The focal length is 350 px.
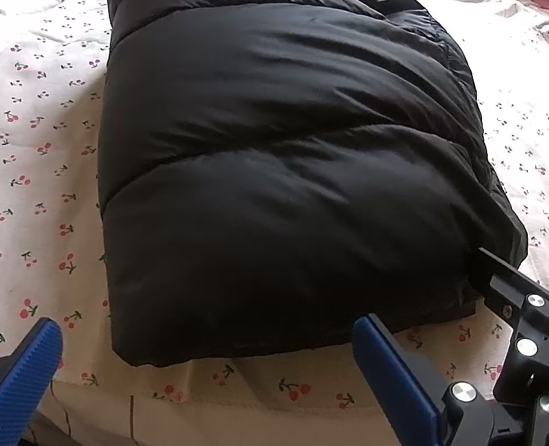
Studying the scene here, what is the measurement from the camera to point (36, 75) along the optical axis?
301 mm

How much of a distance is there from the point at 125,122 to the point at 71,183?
0.14m

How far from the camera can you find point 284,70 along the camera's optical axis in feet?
0.45

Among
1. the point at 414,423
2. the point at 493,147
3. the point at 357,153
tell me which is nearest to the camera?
the point at 414,423

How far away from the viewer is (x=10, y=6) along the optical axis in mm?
313

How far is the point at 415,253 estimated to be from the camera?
0.398 feet

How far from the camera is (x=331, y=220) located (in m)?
0.12

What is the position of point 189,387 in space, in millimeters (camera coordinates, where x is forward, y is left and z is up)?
(176, 44, -91)

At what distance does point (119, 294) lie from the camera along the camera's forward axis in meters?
0.12

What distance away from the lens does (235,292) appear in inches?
4.27

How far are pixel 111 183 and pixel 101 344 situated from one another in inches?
3.98

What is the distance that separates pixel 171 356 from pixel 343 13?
0.19 metres

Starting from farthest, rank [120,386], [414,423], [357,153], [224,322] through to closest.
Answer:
[120,386] → [357,153] → [224,322] → [414,423]

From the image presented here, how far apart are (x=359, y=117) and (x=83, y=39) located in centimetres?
40.7

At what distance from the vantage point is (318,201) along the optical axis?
0.383 feet

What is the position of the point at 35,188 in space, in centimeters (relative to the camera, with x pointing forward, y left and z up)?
(23.4, 18.8, 2.8)

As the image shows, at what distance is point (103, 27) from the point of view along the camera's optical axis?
0.39 metres

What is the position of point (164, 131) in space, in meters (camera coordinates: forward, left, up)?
(0.128, 0.042, 0.036)

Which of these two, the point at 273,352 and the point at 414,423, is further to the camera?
the point at 273,352

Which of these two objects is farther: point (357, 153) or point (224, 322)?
point (357, 153)

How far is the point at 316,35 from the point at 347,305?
0.392ft

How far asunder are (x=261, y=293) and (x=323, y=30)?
12.7 centimetres

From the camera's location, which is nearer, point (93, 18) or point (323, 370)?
point (323, 370)
